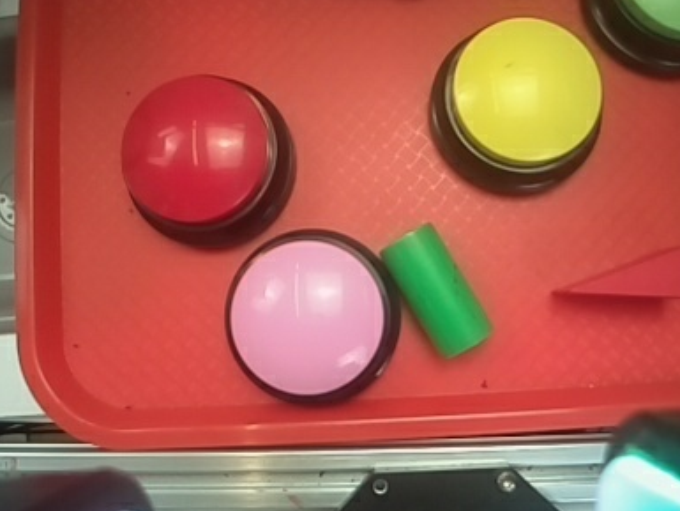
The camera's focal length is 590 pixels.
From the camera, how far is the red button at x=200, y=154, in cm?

Looks like 28.2 centimeters.

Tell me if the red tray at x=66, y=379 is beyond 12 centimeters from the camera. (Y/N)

Y.

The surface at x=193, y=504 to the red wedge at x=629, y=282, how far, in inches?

It comes to 9.5 inches.

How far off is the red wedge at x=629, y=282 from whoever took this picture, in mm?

About 265 millimeters.

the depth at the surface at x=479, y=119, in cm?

About 27.5 centimeters.

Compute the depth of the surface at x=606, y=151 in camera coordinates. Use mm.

Somewhere near 300 millimeters.

